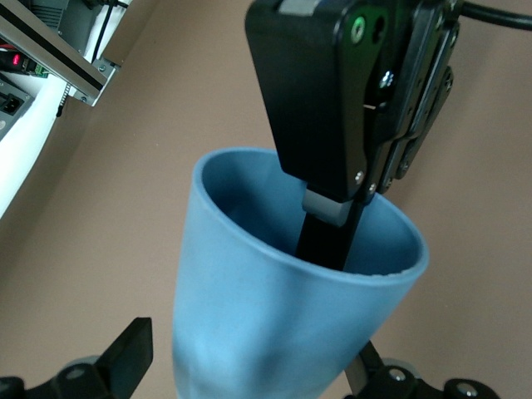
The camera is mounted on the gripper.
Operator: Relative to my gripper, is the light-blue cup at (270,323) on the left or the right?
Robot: right
